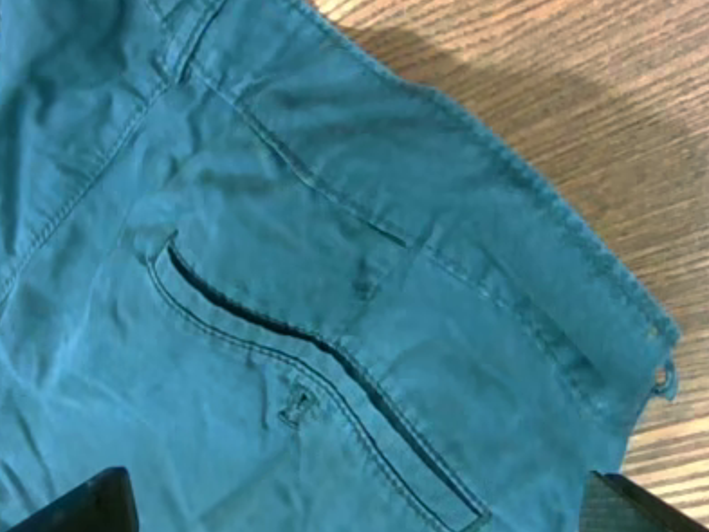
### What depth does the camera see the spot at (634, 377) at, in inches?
Depth: 6.2 in.

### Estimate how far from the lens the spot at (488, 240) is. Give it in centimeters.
Looks like 16.7 cm.

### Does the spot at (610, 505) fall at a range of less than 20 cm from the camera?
yes

